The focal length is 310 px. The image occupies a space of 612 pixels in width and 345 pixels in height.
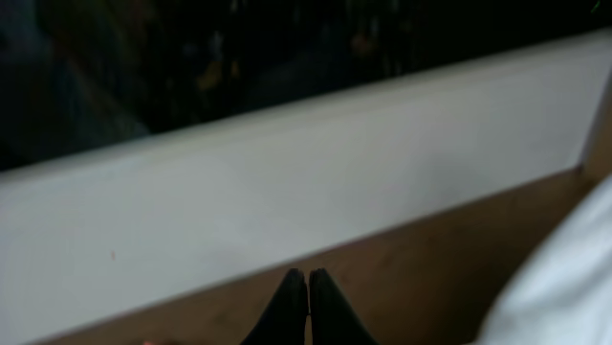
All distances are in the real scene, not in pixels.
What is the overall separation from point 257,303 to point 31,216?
1.532 feet

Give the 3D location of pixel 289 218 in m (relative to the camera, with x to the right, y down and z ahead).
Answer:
(-0.044, 0.107, 0.724)

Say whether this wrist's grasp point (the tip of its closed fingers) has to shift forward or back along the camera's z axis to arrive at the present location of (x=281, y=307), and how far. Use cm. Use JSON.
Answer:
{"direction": "back", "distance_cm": 2.8}

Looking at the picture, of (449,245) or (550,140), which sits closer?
(449,245)

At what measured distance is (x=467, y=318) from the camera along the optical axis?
602 mm

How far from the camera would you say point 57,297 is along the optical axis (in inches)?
25.70

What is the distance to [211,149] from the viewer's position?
1.952ft

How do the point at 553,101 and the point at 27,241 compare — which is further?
the point at 553,101

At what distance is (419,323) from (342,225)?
10.77 inches

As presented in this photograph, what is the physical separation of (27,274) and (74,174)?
0.25 metres

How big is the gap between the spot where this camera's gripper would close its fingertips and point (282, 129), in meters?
0.54

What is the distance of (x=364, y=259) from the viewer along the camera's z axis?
0.76 metres

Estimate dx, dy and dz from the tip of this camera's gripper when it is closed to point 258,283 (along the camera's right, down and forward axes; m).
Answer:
(-0.118, 0.230, 0.648)

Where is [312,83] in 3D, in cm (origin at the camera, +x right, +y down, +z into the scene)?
(0.8, -18.3, 64.0)

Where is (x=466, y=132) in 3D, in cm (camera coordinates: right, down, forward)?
(38.5, -9.8, 75.4)

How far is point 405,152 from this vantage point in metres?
0.73

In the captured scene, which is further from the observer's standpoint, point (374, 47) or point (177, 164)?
point (374, 47)

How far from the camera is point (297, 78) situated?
2.056 feet

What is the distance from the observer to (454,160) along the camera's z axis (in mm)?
787

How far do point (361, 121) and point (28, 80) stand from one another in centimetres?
59.5

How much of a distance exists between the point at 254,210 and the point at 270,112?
21.7cm

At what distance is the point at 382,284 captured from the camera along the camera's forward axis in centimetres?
69.5

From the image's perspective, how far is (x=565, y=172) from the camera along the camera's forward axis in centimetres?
93.4

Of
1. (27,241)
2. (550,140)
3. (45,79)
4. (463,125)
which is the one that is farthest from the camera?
(550,140)

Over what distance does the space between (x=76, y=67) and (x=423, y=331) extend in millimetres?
781

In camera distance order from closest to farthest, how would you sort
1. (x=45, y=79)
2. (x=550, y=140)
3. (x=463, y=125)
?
(x=45, y=79) → (x=463, y=125) → (x=550, y=140)

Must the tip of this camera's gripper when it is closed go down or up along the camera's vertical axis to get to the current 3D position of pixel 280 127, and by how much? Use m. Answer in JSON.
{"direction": "up", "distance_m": 0.122}
